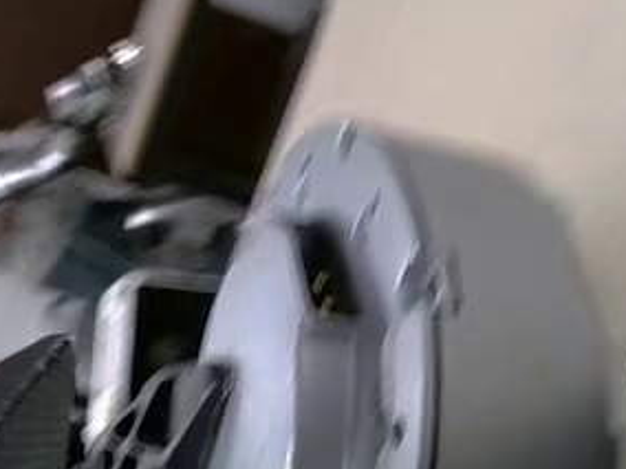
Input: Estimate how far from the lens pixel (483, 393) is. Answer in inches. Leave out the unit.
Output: 3.6
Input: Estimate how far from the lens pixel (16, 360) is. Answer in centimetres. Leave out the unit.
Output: 9.4
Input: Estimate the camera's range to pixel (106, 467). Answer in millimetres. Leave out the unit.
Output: 180
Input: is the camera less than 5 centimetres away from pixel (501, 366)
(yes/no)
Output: No
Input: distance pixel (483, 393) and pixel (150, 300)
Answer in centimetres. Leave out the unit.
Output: 14.8
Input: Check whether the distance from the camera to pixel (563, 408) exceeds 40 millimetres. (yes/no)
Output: Yes
